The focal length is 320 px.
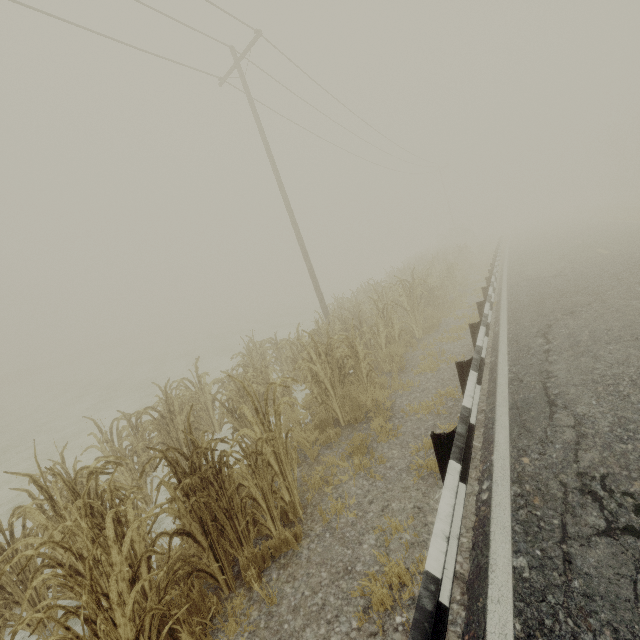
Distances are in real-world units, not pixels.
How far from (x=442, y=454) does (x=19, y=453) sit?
16321mm

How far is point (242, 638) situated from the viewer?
274cm

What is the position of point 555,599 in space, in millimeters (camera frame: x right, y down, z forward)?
(1650, 1958, 2242)

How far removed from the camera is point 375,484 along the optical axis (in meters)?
4.15

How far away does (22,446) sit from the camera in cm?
1337

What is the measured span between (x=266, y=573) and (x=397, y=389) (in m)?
4.21

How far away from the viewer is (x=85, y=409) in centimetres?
1694

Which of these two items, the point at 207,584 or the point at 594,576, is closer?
the point at 594,576

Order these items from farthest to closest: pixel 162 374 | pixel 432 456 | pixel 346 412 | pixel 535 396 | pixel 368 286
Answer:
pixel 162 374
pixel 368 286
pixel 346 412
pixel 535 396
pixel 432 456

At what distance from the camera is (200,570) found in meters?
3.01

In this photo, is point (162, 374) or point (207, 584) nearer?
point (207, 584)

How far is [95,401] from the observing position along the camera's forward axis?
18359mm

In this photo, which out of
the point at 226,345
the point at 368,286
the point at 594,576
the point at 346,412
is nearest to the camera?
the point at 594,576

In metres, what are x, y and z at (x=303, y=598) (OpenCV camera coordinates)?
(-0.15, 2.58, 2.96)

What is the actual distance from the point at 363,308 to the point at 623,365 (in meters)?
7.37

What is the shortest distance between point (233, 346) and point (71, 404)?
403 inches

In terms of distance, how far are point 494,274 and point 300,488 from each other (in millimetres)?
10164

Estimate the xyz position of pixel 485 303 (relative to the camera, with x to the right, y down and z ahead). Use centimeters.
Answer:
(419, -42, 811)

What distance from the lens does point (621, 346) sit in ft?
17.3

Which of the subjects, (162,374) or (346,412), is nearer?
(346,412)
